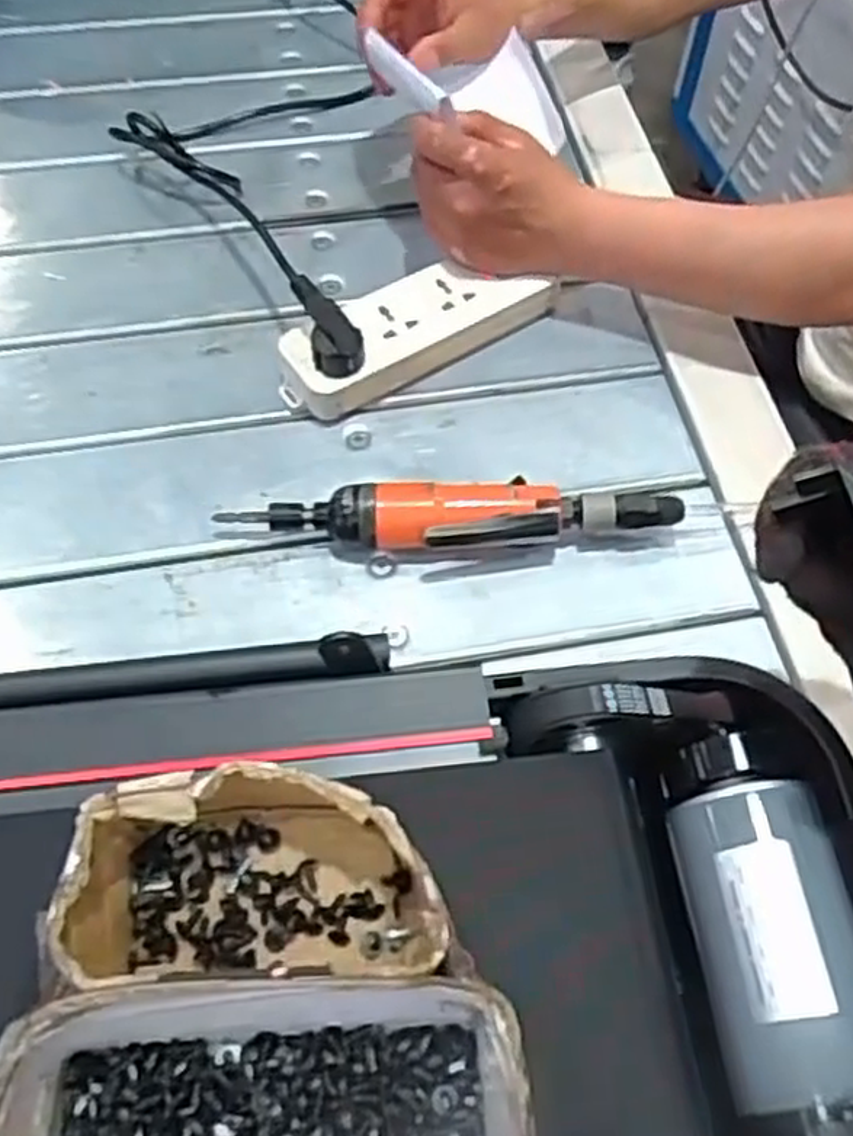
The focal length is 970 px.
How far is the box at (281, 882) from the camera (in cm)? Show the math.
Edges: (37, 932), (448, 909)
Physical size ≈ 16.8 cm
Size in pixels = sqrt((448 - 37)^2 + (932 - 909)^2) = 412 px
Distance from the camera = focal length * physical size / size in pixels = 970 * 16.8 / 412 = 39.6 cm
